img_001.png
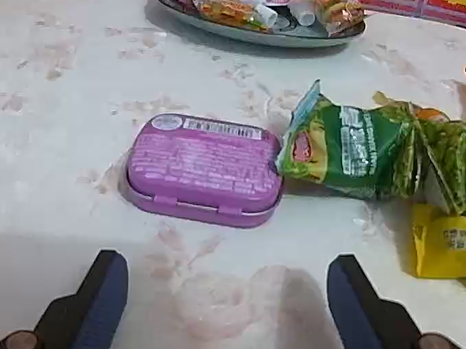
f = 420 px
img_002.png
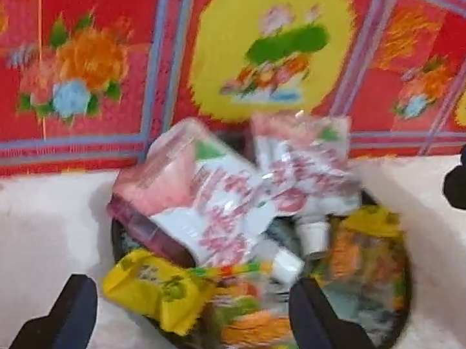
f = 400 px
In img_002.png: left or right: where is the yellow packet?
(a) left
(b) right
a
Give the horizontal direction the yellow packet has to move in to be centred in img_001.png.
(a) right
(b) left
b
